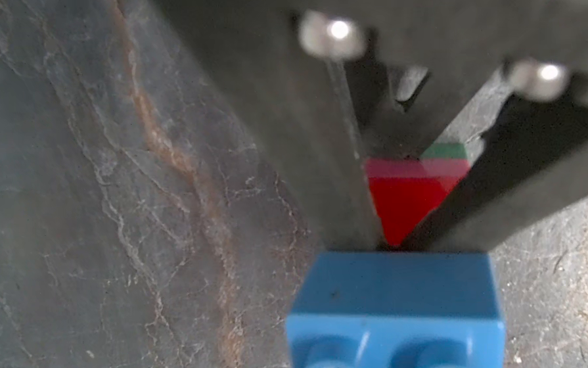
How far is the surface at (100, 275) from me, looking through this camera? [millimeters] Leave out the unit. 199
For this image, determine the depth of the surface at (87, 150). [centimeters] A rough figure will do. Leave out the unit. 18
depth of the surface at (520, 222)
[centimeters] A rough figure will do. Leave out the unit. 6
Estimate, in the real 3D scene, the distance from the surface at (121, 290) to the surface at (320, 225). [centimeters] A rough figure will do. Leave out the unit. 15
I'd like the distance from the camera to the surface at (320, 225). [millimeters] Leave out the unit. 76
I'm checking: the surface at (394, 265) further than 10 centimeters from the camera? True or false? False
